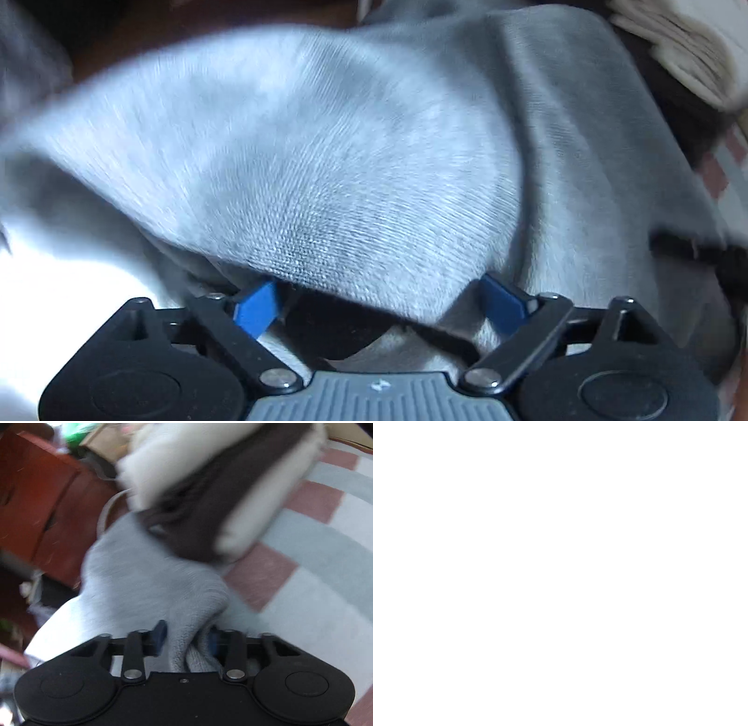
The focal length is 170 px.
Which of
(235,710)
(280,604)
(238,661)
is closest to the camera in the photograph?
(235,710)

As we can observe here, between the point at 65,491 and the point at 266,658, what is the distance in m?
0.570

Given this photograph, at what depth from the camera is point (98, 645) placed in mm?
77

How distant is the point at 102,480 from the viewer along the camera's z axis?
40.8 centimetres

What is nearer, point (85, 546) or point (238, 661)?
point (238, 661)

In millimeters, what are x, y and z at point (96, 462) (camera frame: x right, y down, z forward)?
(-340, -487, 498)

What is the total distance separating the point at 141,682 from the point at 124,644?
0.106 feet

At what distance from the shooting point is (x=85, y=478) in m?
0.373

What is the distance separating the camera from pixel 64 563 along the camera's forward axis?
495mm

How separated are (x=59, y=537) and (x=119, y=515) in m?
0.237

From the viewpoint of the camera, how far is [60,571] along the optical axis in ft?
1.653

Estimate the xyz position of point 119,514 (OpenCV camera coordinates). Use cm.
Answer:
(-16.4, -18.2, 40.3)

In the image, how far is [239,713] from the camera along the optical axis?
1.49 inches

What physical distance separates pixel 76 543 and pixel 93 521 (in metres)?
0.095

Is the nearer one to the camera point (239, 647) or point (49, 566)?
point (239, 647)

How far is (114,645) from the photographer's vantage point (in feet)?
0.263

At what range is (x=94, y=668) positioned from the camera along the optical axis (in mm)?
55

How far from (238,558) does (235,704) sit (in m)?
0.140

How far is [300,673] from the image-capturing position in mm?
48

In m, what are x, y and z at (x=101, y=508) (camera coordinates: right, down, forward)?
(-0.250, -0.235, 0.454)

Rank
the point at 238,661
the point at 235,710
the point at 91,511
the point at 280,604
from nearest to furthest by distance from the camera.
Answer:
the point at 235,710
the point at 238,661
the point at 280,604
the point at 91,511

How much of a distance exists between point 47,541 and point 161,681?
1.944 feet
